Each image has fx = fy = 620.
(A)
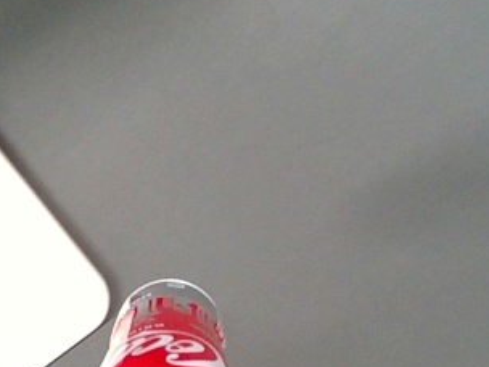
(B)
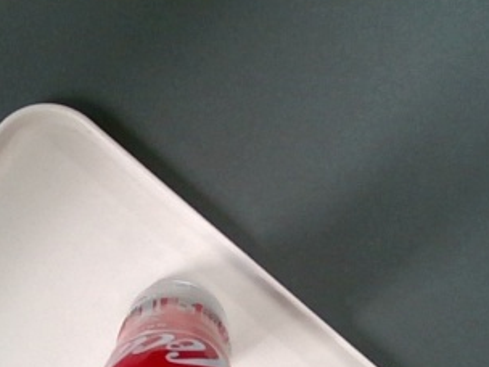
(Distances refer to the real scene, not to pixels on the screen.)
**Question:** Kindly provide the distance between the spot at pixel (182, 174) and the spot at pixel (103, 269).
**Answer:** It comes to 6.2 centimetres.

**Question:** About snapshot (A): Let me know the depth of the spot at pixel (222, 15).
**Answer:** It's about 50.6 centimetres away.

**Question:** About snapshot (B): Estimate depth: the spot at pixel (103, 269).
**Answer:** It's 30.4 centimetres away.

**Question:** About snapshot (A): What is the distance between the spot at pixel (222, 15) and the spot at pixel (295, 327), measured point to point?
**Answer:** Looks like 26.2 centimetres.

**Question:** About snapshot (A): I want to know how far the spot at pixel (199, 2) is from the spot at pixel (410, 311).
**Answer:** About 30.3 centimetres, straight-line.

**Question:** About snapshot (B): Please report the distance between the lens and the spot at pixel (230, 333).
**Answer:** Maybe 30.1 centimetres.

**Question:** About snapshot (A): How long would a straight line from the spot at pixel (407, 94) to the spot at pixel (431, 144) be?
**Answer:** Approximately 4.4 centimetres.

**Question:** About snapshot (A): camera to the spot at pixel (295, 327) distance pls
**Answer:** About 52.5 centimetres.

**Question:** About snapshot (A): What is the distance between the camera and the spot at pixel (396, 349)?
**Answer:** Estimated at 52.5 centimetres.

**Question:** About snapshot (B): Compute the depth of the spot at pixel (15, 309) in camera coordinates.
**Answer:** The spot at pixel (15, 309) sits about 30.6 centimetres away.

